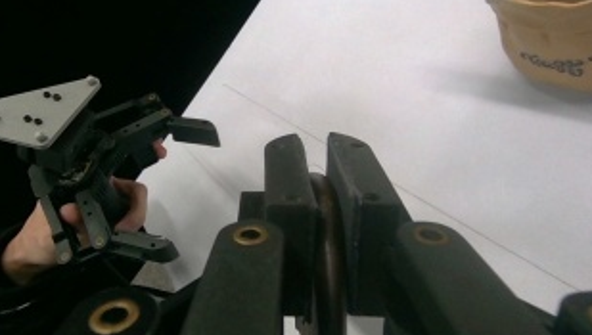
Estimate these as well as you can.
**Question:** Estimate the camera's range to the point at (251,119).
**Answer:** Measured from the camera, the point at (251,119) is 448 millimeters away.

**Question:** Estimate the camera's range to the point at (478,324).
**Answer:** Measured from the camera, the point at (478,324) is 55 millimeters away.

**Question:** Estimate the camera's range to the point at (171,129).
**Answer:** Measured from the camera, the point at (171,129) is 322 millimeters away.

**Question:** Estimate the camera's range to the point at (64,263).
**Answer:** Measured from the camera, the point at (64,263) is 256 millimeters away.

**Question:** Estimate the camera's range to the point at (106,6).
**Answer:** Measured from the camera, the point at (106,6) is 997 millimeters away.

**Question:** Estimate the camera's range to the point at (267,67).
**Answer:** Measured from the camera, the point at (267,67) is 473 millimeters away.

